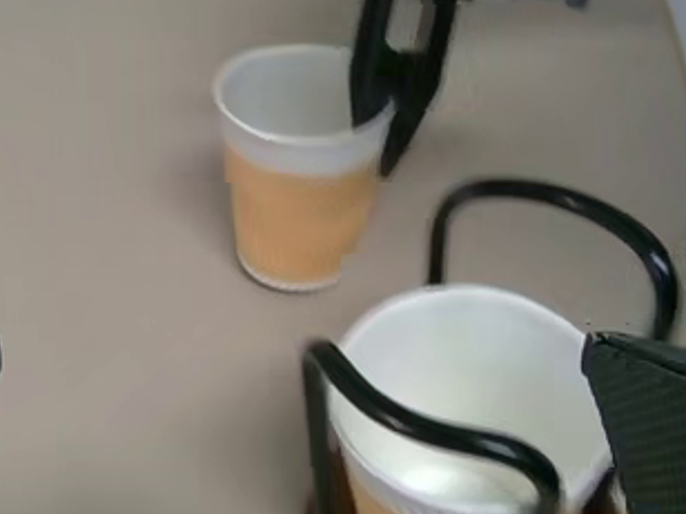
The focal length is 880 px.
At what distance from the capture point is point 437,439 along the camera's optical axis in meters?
0.199

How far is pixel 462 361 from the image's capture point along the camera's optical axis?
26.4 centimetres

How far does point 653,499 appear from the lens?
9.4 cm

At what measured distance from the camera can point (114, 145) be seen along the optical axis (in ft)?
1.558

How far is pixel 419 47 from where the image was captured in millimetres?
343

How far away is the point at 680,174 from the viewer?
1.460ft

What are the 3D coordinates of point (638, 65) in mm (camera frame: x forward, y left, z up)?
(507, -156, 103)

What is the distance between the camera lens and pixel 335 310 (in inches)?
15.20

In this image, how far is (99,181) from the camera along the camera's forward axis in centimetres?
45.4

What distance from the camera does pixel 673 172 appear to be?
0.446 m

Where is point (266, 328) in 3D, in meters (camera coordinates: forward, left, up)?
(0.379, 0.034, -0.031)
